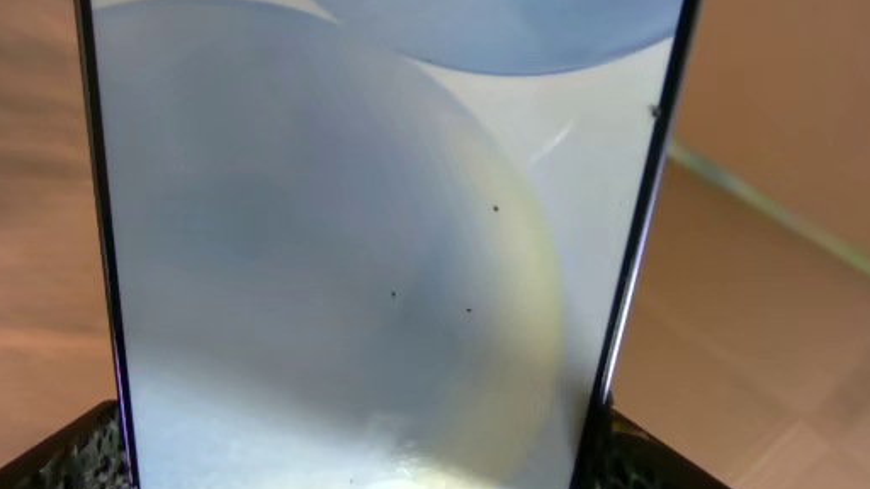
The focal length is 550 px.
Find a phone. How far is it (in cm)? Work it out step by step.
Position in the image: (381, 95)
Opposite edges: (102, 234), (644, 234)
Apparent size = 644 − 102 = 542 px
Actual size ≈ 7.8 cm
Depth = focal length × actual size ÷ apparent size = 550 × 7.8 ÷ 542 = 7.9 cm
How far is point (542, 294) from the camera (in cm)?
8.1
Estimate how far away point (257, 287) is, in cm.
8.0
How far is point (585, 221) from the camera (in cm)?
7.8
